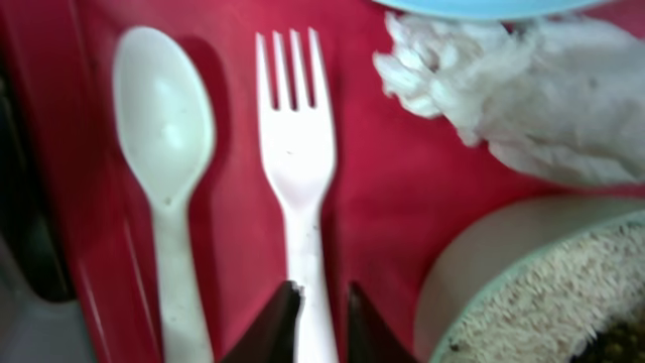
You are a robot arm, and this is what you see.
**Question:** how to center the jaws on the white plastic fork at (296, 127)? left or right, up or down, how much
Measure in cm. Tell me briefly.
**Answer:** About 0.8 centimetres left and 4.0 centimetres up.

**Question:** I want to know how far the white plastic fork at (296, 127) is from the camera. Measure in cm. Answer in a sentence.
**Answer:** It's roughly 11.0 centimetres from the lens.

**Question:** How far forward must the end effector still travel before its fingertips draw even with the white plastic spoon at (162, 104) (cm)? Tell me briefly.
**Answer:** Something like 3.5 centimetres.

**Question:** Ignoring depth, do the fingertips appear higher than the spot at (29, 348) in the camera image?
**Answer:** Yes.

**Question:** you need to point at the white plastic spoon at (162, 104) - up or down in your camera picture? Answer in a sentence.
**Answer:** Shift up.

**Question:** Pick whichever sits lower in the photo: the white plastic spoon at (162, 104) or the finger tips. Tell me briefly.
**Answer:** The finger tips are lower in the photo.

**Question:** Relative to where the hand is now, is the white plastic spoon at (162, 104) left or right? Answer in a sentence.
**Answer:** I'd say left.

